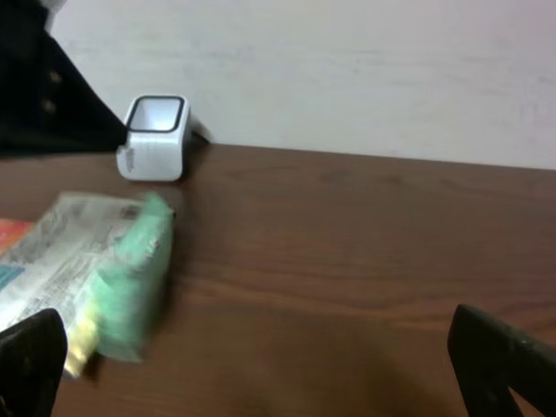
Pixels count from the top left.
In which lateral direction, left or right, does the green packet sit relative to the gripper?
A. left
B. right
A
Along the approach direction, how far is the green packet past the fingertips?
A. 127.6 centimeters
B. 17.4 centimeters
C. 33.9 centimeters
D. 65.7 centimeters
B
